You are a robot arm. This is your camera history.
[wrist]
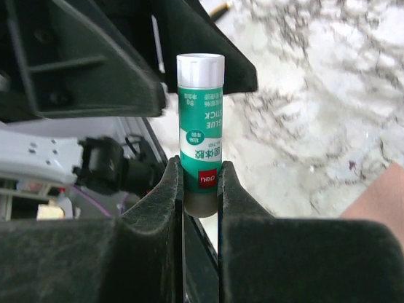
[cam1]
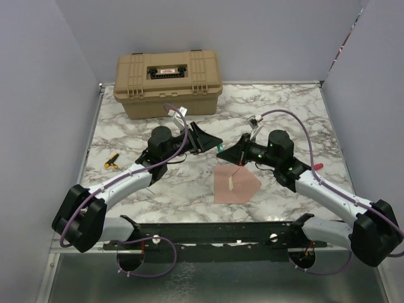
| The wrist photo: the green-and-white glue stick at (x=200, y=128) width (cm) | 2 |
